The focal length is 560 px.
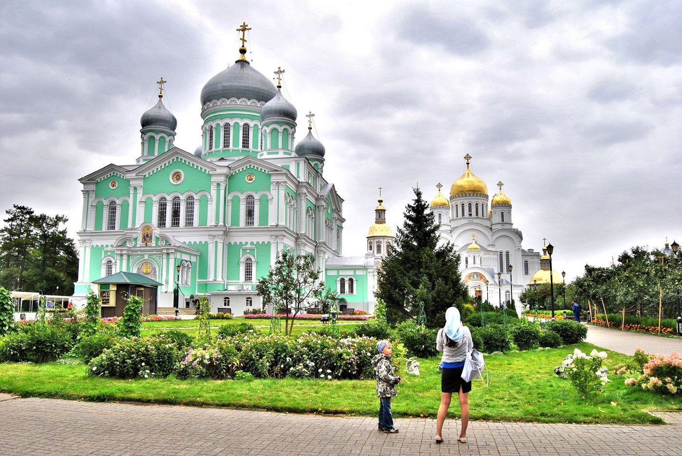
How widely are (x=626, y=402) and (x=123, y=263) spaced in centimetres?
3687

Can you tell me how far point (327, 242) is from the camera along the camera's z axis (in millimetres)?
54719

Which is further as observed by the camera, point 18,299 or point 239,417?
point 18,299

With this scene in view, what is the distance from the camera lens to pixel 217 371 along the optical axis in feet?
35.3

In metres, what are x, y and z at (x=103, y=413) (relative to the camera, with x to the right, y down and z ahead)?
(-3.53, 2.76, 8.35)

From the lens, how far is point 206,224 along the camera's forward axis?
4281 centimetres

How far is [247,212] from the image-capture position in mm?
43312

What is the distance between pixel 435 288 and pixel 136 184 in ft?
103

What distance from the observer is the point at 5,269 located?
53.3 m

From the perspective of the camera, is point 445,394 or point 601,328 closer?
point 445,394

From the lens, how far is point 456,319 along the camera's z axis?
6.96m

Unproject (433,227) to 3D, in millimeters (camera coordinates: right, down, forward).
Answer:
(3880, -20, 23641)

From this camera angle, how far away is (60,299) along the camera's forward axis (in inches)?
1558

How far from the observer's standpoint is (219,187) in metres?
43.2

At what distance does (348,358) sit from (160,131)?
44174mm

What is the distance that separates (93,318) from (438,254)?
528 inches

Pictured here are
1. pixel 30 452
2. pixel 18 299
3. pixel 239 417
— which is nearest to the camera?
pixel 30 452

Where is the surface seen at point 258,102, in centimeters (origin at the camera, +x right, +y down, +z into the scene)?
(-735, -1118, 5003)

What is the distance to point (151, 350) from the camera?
11016 mm

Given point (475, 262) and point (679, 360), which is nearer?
point (679, 360)

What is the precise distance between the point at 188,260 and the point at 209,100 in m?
16.4

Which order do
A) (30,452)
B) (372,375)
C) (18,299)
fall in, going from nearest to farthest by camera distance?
1. (30,452)
2. (372,375)
3. (18,299)

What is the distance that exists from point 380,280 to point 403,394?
13651 mm
